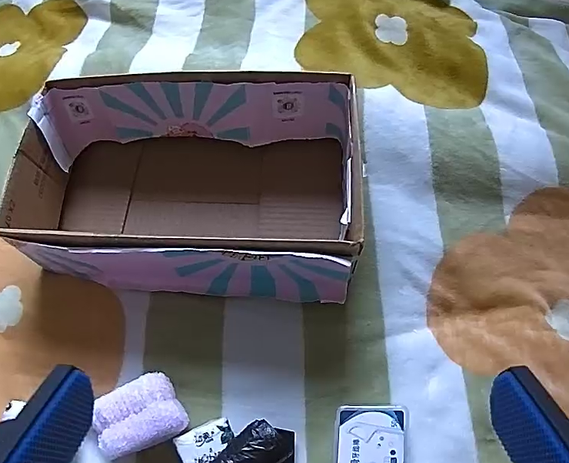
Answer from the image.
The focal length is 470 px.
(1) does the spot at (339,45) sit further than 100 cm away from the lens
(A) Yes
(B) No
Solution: (B) No
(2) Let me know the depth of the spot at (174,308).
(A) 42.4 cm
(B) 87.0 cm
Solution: (A) 42.4 cm
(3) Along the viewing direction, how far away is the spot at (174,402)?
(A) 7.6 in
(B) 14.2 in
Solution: (B) 14.2 in
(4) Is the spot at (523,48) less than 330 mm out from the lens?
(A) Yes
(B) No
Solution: (B) No
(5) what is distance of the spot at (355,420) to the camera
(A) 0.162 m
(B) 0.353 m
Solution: (B) 0.353 m
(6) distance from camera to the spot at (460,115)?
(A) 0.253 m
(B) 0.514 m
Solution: (B) 0.514 m
